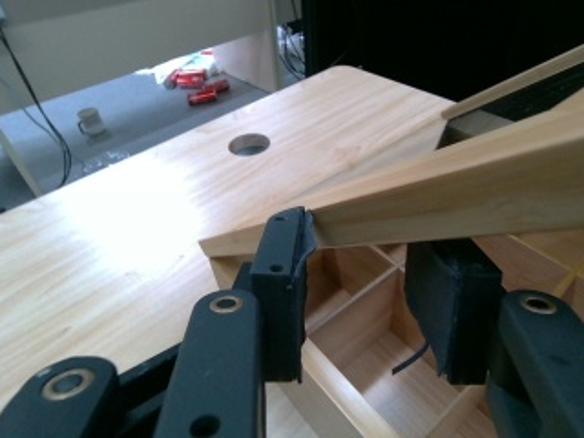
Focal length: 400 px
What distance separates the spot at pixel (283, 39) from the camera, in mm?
about 2305mm
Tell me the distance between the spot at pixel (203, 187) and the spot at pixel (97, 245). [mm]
about 113mm
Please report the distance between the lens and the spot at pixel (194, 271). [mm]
about 335mm
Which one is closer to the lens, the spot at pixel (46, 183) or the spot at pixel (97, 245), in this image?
the spot at pixel (97, 245)
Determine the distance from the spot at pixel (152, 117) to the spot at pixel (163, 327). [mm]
about 1877mm
